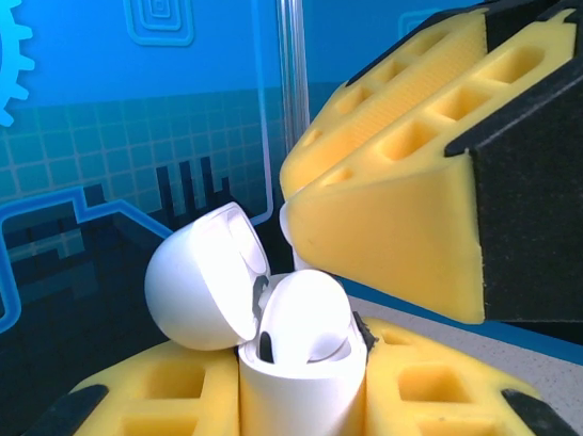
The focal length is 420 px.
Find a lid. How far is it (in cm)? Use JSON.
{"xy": [203, 276], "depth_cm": 7.2}
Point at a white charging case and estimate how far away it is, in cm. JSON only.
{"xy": [299, 388], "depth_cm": 6.6}
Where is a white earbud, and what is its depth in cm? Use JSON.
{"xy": [302, 321], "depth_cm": 7.7}
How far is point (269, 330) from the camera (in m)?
0.075
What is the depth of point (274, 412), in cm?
6.8
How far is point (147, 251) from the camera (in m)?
0.644
